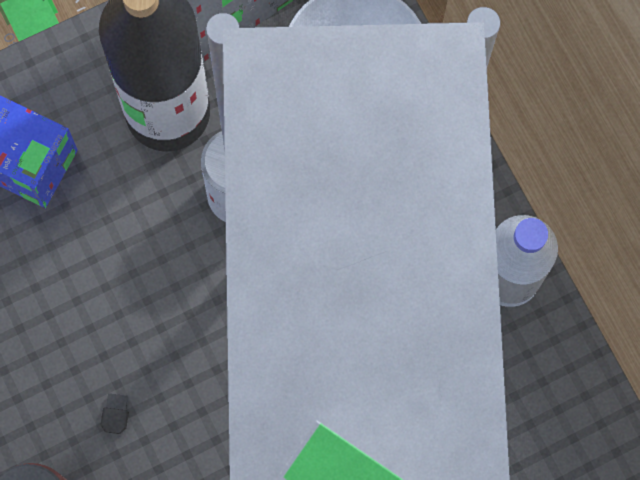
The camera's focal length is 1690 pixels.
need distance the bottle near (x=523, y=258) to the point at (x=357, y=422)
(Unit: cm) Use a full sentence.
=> The point at (x=357, y=422) lies at a distance from the bottle near (x=523, y=258) of about 57 centimeters.
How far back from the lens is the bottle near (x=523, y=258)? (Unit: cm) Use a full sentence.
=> From the look of it, the bottle near (x=523, y=258) is 156 centimeters from the camera.
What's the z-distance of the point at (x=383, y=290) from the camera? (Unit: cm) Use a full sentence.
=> From the look of it, the point at (x=383, y=290) is 104 centimeters from the camera.
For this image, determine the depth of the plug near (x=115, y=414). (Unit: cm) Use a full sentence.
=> From the lens, the plug near (x=115, y=414) is about 165 centimeters away.
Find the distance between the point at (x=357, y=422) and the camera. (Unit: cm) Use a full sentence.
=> The distance from the camera to the point at (x=357, y=422) is 102 centimeters.
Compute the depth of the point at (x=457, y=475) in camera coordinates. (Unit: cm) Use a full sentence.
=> The camera is separated from the point at (x=457, y=475) by 101 centimeters.
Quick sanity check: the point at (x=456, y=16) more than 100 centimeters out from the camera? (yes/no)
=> Yes.
